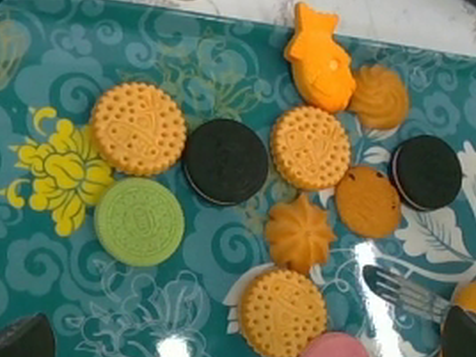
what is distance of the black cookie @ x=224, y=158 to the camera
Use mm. It's roughly 363 mm from the lens.
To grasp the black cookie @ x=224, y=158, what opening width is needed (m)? That'd be about 0.046 m.
